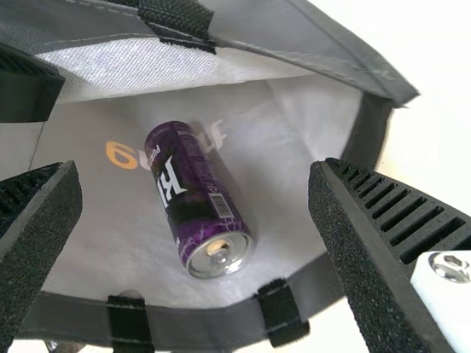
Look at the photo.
How broad is the purple can (centimeters)? Use a full sentence.

In reality, the purple can is 5 cm wide.

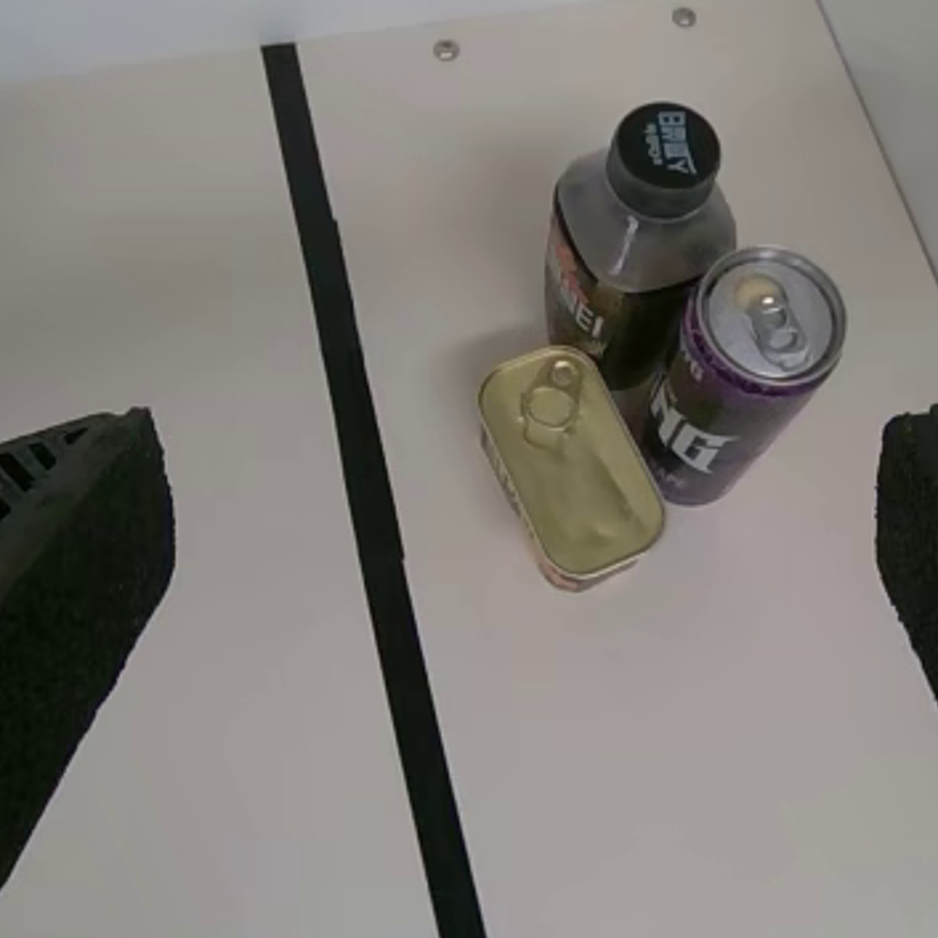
How broad is the tin (centimeters)? Use a full sentence.

In reality, the tin is 6 cm wide.

